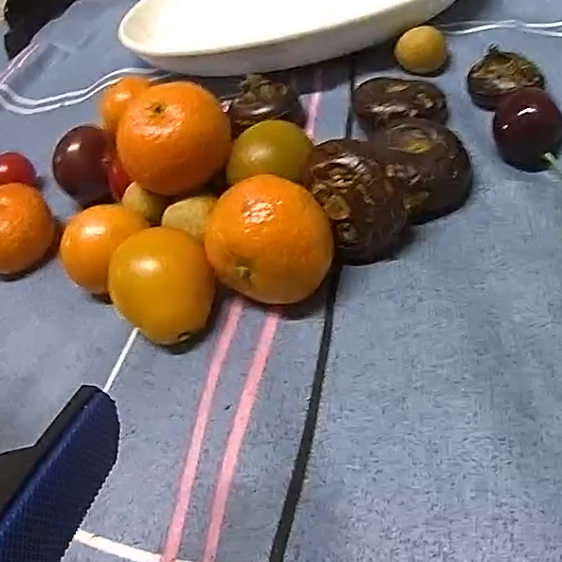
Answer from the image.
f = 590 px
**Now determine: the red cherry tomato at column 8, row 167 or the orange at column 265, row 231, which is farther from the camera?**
The red cherry tomato sits farther back.

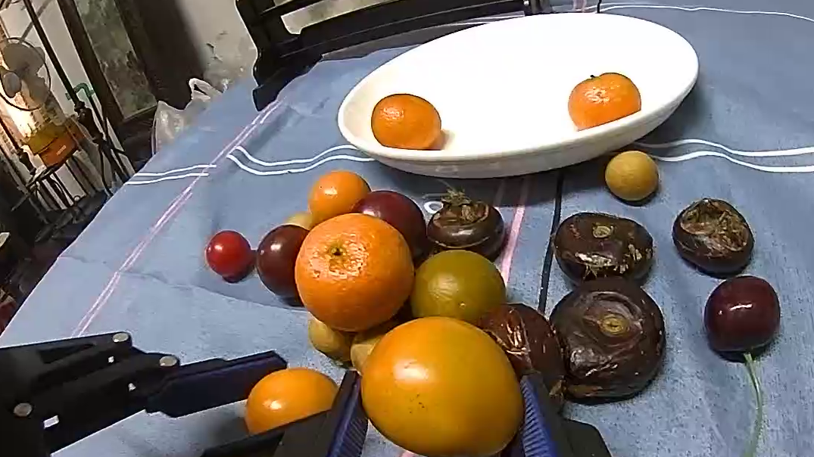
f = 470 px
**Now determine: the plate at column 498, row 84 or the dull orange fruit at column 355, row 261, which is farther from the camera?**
The plate sits farther back.

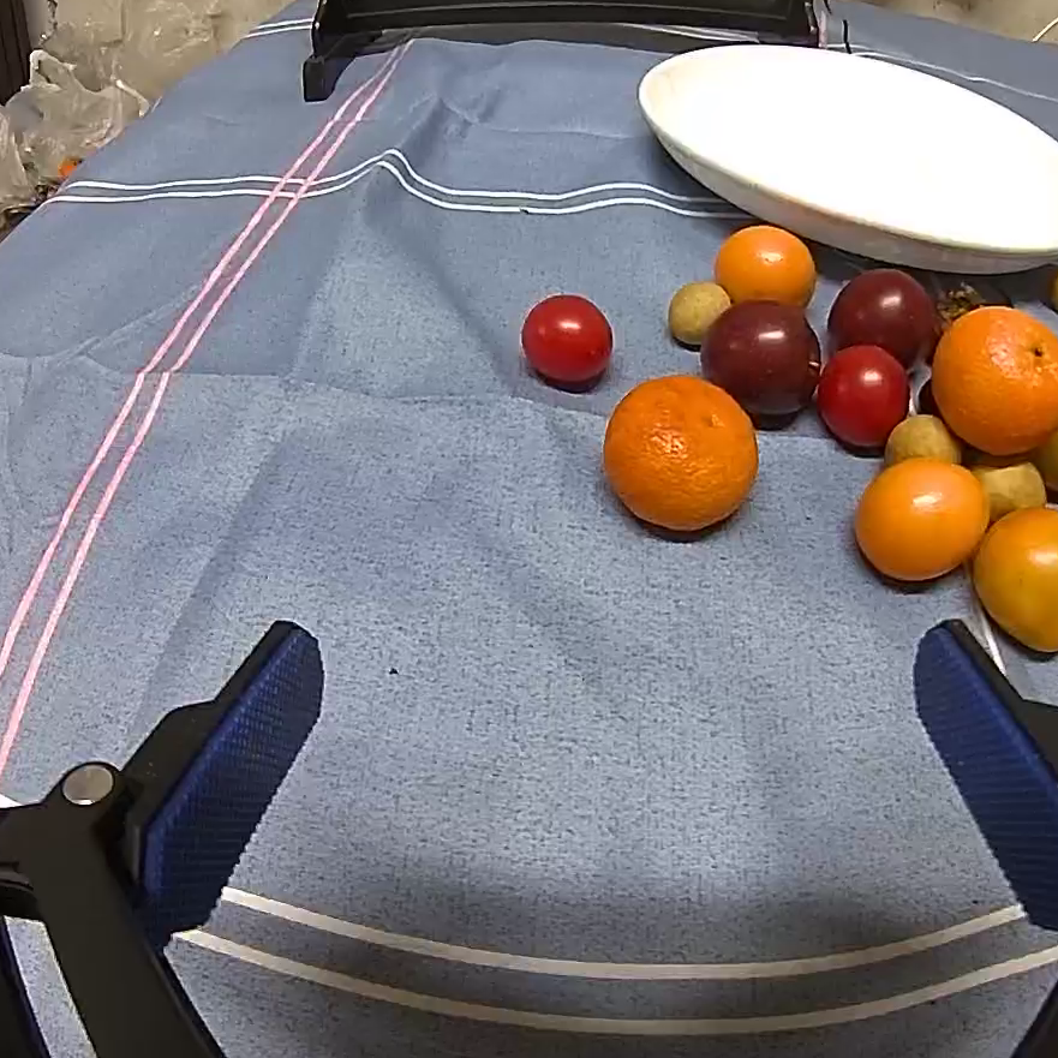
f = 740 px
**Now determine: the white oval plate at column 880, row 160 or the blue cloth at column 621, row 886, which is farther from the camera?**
The white oval plate sits farther back.

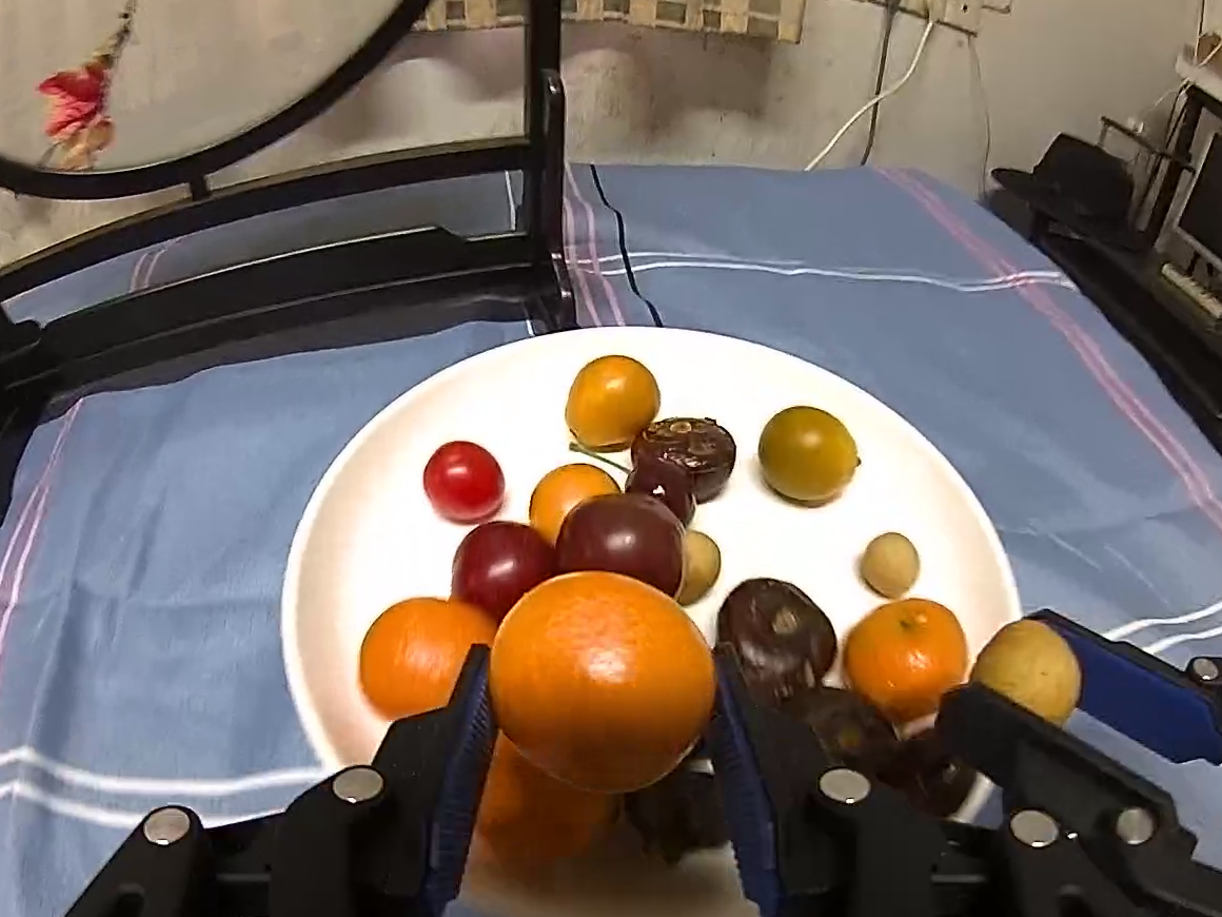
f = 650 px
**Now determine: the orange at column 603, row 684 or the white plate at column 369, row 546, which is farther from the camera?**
The white plate sits farther back.

